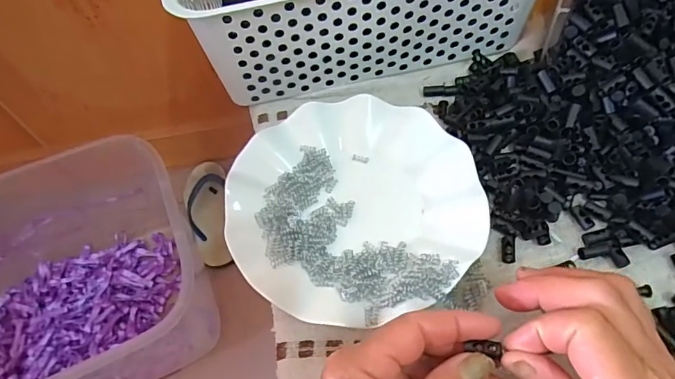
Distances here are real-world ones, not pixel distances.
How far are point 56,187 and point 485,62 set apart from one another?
83.9 cm

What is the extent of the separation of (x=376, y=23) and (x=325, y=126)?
9.1 centimetres

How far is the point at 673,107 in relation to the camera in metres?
0.317

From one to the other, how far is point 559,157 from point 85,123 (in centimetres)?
79.2

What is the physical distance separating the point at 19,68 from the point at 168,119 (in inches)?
9.14

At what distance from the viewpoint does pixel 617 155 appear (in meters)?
0.341

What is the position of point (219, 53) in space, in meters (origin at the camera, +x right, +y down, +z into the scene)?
(-0.092, -0.105, 0.352)

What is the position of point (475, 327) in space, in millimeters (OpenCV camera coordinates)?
(72, 72, 238)

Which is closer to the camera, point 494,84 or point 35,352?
point 494,84

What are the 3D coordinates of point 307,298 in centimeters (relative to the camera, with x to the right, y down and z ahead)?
(-2.0, 7.3, 30.4)

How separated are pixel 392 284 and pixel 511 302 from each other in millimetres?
75

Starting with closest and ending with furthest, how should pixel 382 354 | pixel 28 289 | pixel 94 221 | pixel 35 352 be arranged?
pixel 382 354, pixel 35 352, pixel 28 289, pixel 94 221

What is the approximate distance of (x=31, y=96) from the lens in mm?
730

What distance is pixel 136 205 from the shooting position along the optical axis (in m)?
0.946

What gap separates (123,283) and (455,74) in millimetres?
702

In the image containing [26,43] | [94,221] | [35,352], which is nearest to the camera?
[26,43]

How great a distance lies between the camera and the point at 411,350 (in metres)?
0.226

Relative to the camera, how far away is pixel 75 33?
0.659 m

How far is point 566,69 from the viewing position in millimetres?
342

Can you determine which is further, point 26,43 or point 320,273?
point 26,43

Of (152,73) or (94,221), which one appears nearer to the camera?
(152,73)

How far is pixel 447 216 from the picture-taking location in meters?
0.330

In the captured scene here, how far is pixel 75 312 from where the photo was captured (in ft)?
2.569
